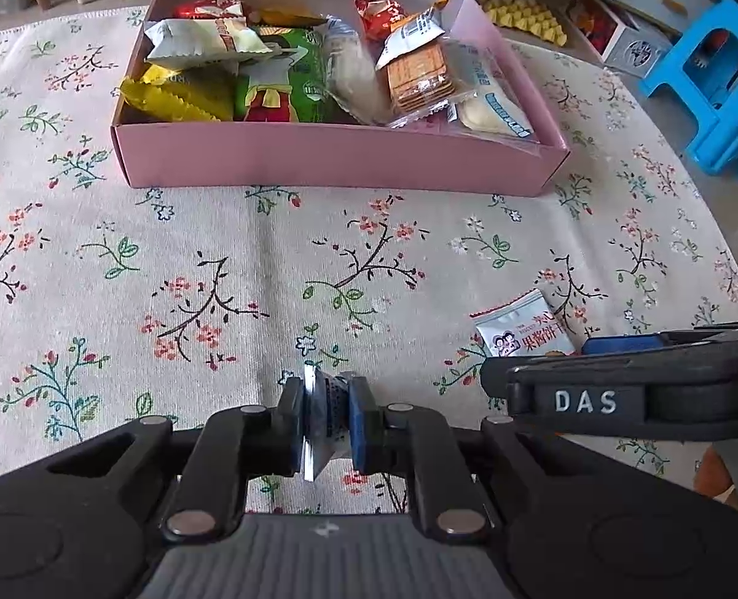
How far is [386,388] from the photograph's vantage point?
19.5 centimetres

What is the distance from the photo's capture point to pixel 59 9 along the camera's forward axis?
0.735 m

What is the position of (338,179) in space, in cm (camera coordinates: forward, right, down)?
(23.2, -1.5, -6.3)

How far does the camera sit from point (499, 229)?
0.253m

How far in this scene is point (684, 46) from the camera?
2.992ft

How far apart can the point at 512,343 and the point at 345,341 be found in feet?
0.264

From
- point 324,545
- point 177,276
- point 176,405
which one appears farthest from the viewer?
point 177,276

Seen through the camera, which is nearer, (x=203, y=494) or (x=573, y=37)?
(x=203, y=494)

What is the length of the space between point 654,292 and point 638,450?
0.110m

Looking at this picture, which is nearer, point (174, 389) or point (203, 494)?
point (203, 494)

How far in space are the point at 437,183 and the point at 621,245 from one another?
13.9 centimetres

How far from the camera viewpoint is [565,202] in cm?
27.7

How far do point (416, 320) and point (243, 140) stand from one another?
11.5cm

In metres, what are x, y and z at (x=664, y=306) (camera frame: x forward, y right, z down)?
(0.259, 0.198, 0.006)

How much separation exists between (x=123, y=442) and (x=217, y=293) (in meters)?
0.120

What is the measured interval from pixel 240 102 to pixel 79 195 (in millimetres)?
97

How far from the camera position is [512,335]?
21.6 cm

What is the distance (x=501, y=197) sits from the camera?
10.48 inches

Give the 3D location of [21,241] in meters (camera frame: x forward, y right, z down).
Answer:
(0.178, -0.171, -0.027)

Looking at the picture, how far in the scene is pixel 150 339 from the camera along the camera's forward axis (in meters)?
0.176

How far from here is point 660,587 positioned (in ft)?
0.139

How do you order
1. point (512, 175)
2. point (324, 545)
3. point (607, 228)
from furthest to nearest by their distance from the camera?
point (607, 228)
point (512, 175)
point (324, 545)

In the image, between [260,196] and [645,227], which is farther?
[645,227]
